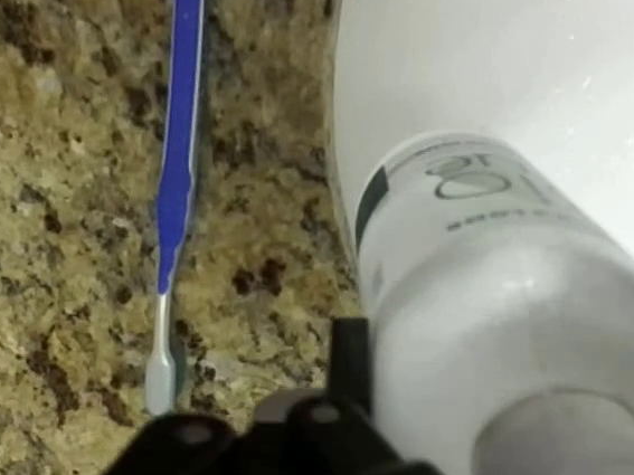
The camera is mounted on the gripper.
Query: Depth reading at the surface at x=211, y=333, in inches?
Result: 12.0 inches.
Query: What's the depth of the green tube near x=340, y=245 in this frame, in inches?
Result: I don't see any green tube in this image.
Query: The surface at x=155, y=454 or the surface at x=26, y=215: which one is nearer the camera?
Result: The surface at x=155, y=454.
